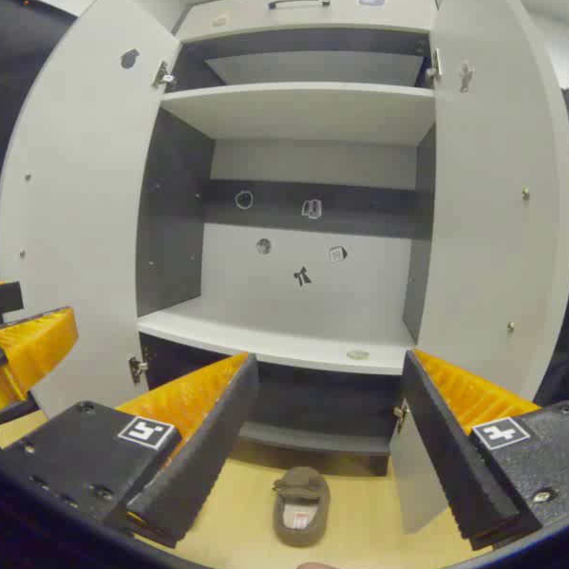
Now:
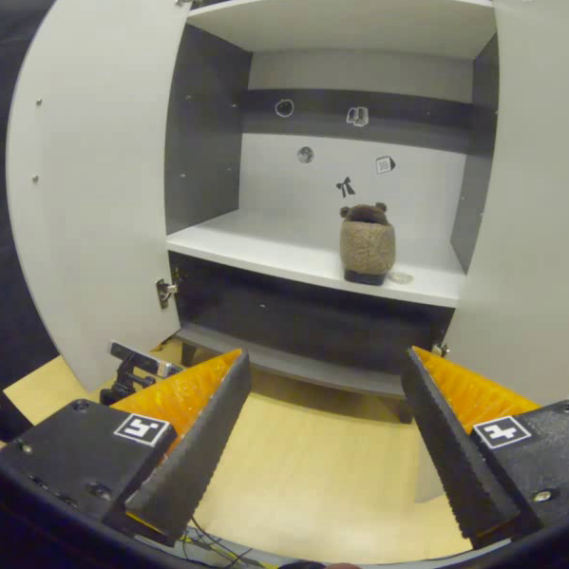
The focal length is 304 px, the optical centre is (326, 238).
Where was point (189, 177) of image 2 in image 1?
[157, 261]
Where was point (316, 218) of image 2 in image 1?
[274, 306]
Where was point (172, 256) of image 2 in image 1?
[142, 337]
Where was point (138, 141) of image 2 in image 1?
[114, 224]
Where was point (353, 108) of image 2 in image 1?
[308, 201]
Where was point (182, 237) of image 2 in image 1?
[152, 320]
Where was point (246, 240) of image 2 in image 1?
[210, 325]
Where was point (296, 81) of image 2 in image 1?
[256, 172]
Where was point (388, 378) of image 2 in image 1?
[355, 439]
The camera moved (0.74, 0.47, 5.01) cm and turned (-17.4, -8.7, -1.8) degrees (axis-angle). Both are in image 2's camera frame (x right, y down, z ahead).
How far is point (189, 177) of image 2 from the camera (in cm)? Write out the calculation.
Same point in image 1: (157, 261)
Lens distortion: too large to triangulate
Depth ≈ 51.5 cm
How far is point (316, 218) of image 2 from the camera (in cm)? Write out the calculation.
Same point in image 1: (274, 306)
Lens distortion: too large to triangulate
Depth ≈ 67.8 cm
